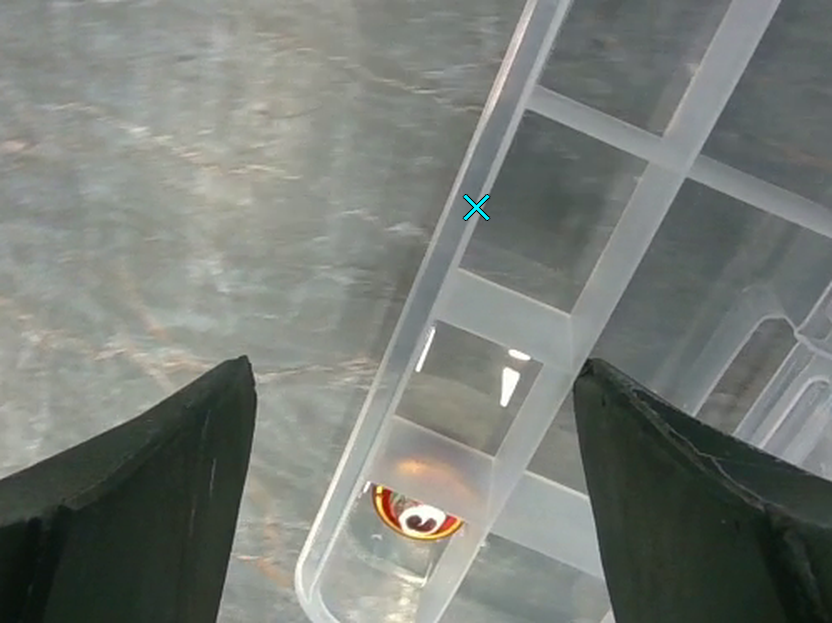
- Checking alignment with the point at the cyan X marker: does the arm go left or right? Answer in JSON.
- {"value": "right"}
